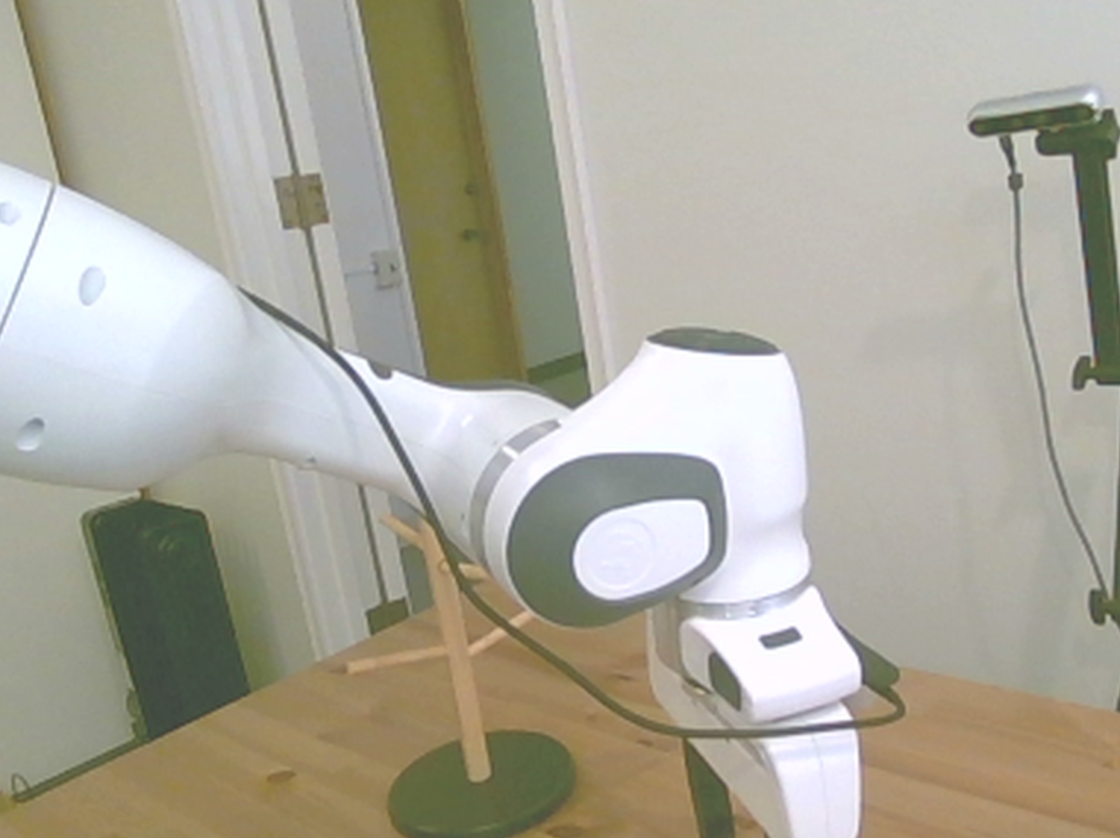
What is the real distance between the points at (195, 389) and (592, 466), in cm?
16.9
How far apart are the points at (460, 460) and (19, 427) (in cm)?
21.8
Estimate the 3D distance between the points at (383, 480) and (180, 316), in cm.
19.2
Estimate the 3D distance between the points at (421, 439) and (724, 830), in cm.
31.4
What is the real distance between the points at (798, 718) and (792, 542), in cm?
8.8
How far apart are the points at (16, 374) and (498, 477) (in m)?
0.209
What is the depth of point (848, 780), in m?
0.567
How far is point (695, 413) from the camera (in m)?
0.550
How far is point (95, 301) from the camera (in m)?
0.399
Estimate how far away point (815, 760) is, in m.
0.560
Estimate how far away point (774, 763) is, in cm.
55.9
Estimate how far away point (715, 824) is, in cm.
71.7
